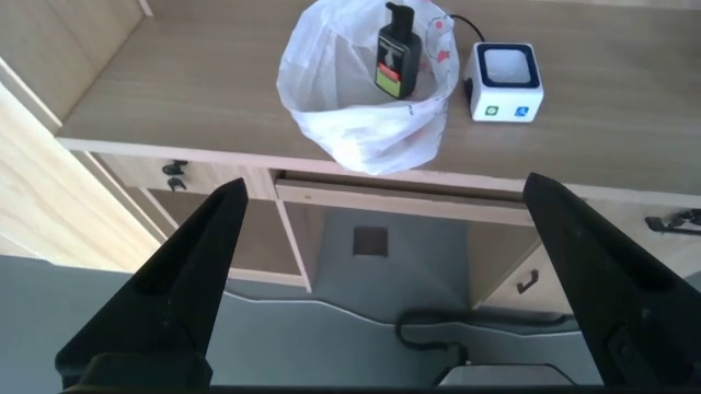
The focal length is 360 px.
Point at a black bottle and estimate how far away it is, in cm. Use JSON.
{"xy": [397, 54], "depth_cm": 51.6}
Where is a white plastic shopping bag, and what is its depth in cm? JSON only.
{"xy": [367, 93], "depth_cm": 58.4}
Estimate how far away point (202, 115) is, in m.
0.553
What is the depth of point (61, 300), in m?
1.137
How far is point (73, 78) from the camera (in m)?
0.558
